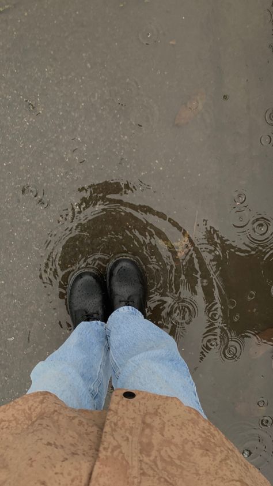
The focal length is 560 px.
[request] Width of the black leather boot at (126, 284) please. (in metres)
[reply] 0.105 metres.
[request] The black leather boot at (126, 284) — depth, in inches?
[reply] 57.4 inches.
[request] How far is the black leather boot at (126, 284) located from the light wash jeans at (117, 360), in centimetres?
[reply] 23.5 centimetres.
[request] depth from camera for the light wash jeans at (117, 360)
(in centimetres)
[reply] 129.1 centimetres.
